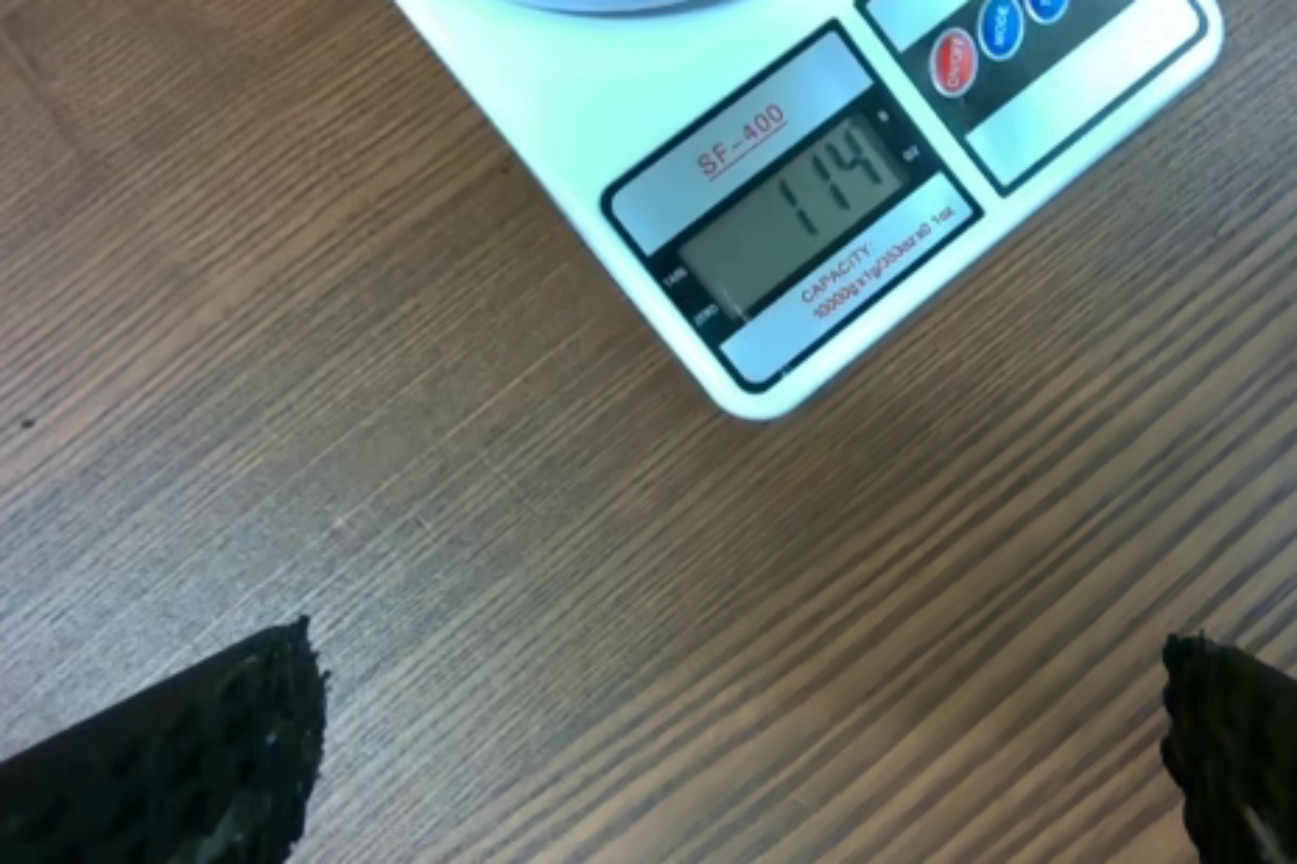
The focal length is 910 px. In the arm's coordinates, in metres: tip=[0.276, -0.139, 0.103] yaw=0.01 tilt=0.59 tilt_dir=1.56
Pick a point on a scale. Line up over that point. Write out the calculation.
Scale: at (798, 76)
Going straight down, the gripper lands at: (755, 574)
Offset right in the image: about 0.008 m
Offset up in the image: about 0.110 m
Image right, in the arm's axes = (cos(yaw), sin(yaw)) = (cos(0.01), sin(0.01)) = (1.000, 0.010)
Image up, in the arm's axes = (-sin(yaw), cos(yaw)) = (-0.010, 1.000)
Move = offset right * image right + offset up * image up = 0.008 * (1.000, 0.010) + 0.110 * (-0.010, 1.000) = (0.007, 0.110) m
Target = tip + move = (0.276, -0.139) + (0.007, 0.110) = (0.283, -0.029) m
Distance to move = sqrt(0.007^2 + 0.110^2) = 0.110 m
Lined up before the move (within 0.02 m)? 0.110 >= 0.02, so no
